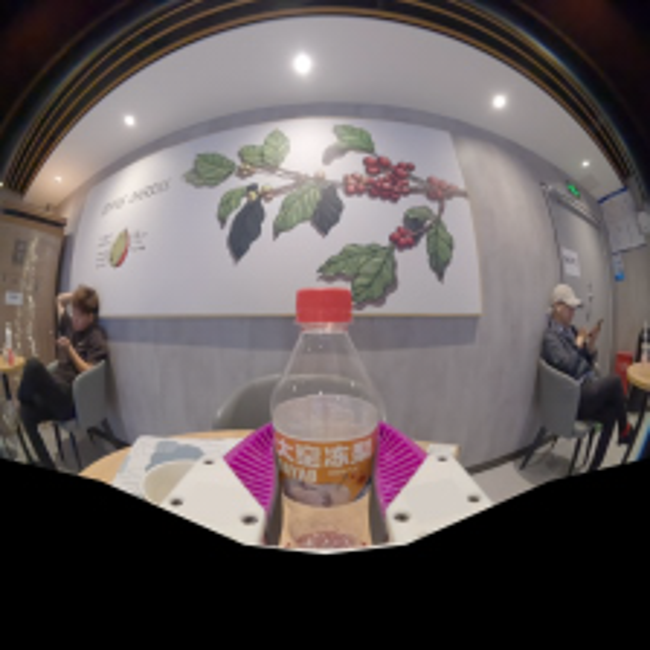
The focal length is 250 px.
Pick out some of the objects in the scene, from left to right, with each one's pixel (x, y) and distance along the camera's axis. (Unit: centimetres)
1. gray chair: [248, 407]; 96.1 cm
2. coffee plant wall mural: [355, 175]; 117.6 cm

